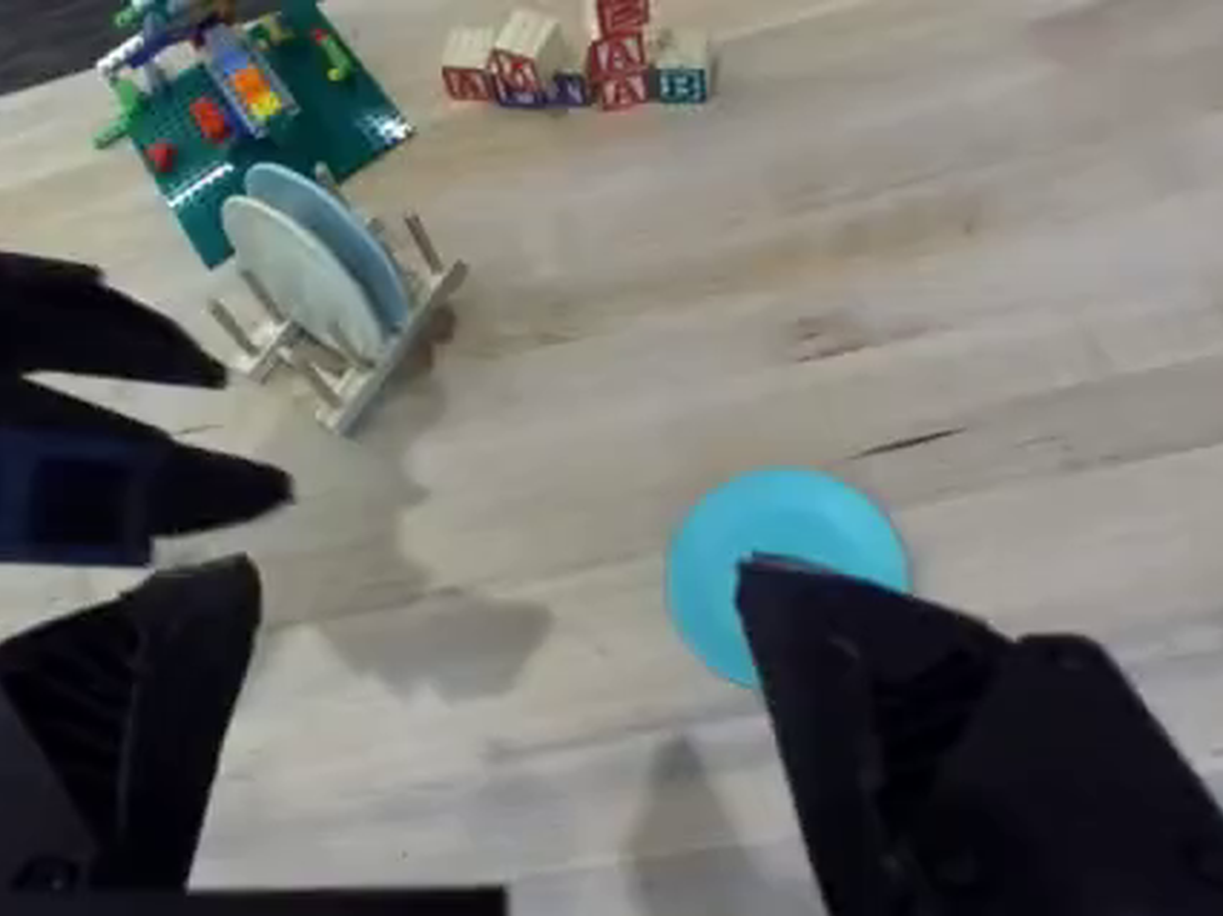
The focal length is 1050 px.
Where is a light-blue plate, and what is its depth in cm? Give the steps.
Location: (282, 188)
Opposite edges: (261, 165), (409, 309)
Size in the image = sqrt((409 - 261)**2 + (309 - 165)**2) = 206 px
Actual size ~ 10.7 cm
Distance from the camera = focal length * actual size / size in the image = 1050 * 10.7 / 206 = 54.5 cm
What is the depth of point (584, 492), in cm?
56.8
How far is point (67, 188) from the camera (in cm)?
73.7
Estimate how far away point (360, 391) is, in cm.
60.4
